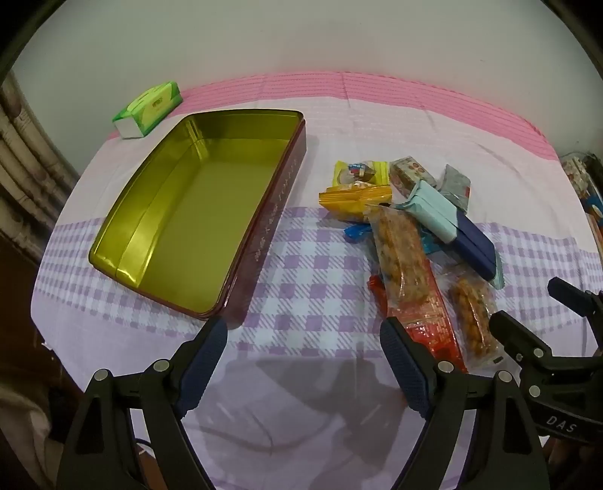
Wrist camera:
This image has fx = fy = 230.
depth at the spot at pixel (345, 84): 35 centimetres.
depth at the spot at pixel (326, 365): 16 centimetres.
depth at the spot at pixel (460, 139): 28 centimetres.
